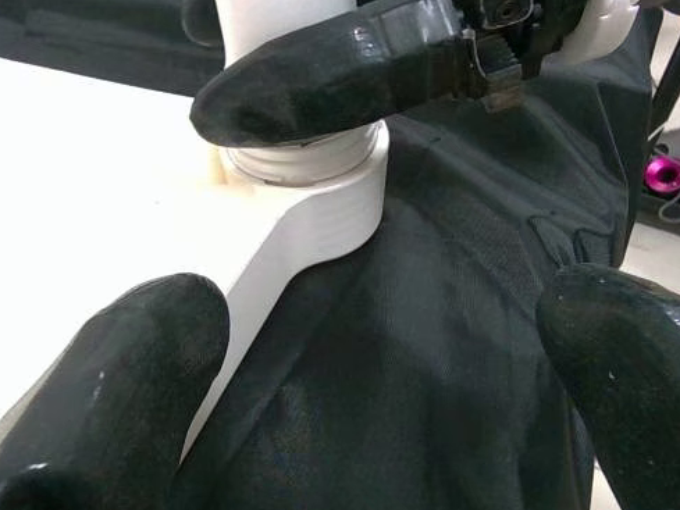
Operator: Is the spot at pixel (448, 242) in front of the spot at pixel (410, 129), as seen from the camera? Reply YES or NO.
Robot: YES
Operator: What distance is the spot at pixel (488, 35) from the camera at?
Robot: 13.3 cm
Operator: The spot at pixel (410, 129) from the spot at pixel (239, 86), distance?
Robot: 10.6 cm
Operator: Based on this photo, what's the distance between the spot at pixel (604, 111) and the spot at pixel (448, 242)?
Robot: 10.0 cm
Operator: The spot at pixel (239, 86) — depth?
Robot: 13.9 cm
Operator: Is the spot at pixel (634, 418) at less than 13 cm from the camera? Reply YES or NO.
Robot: YES
